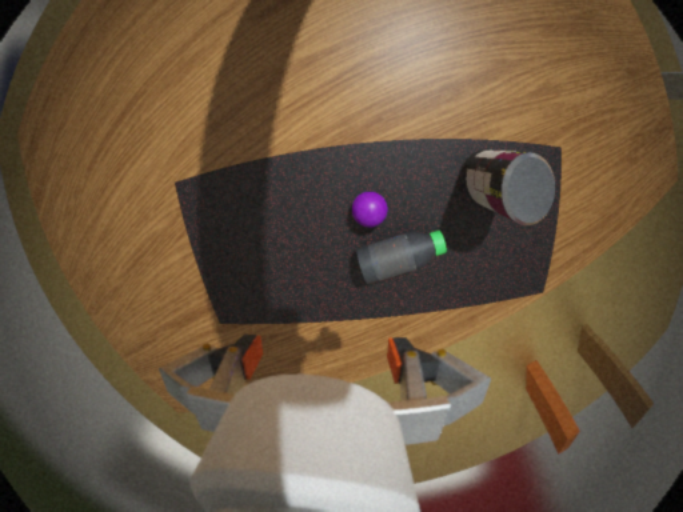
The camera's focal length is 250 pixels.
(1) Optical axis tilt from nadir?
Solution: Around 23 degrees.
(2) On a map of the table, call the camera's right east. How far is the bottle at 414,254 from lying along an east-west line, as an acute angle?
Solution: Around 20 degrees.
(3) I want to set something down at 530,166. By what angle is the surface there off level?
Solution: Around 1 degree.
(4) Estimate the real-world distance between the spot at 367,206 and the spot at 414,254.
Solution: Around 7.9 cm.
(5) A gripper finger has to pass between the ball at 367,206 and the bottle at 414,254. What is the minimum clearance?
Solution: Around 2.2 cm.
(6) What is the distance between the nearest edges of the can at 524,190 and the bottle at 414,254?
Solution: Around 6.2 cm.
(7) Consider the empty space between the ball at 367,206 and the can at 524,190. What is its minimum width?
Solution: Around 10.7 cm.
